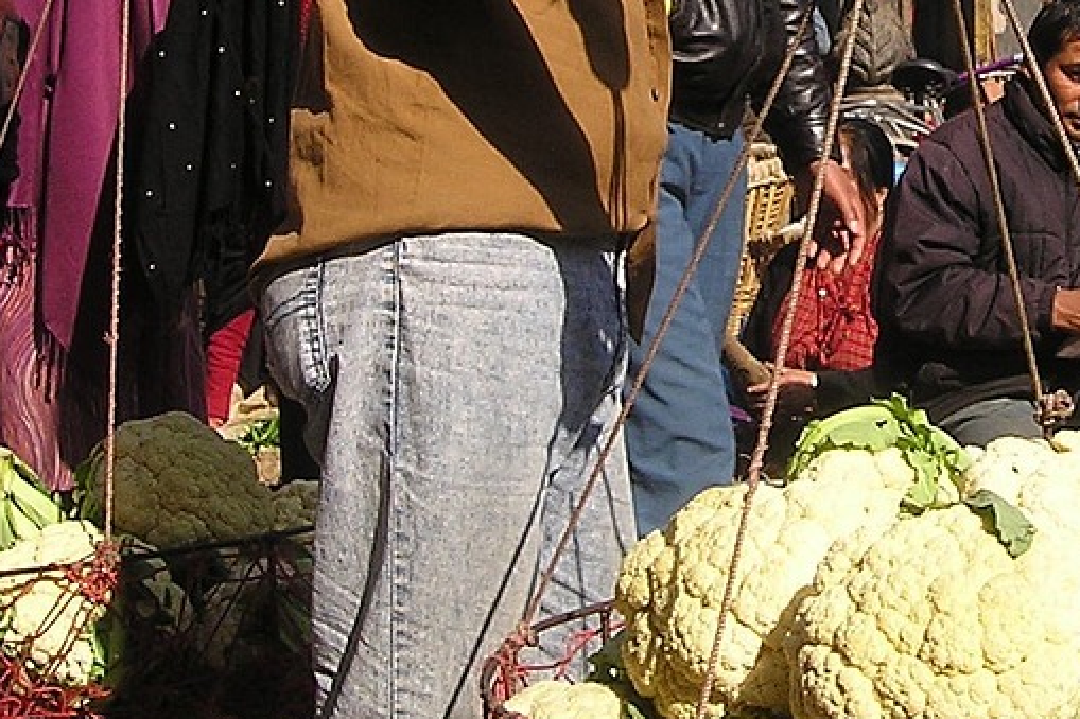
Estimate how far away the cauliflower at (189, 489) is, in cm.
362.9
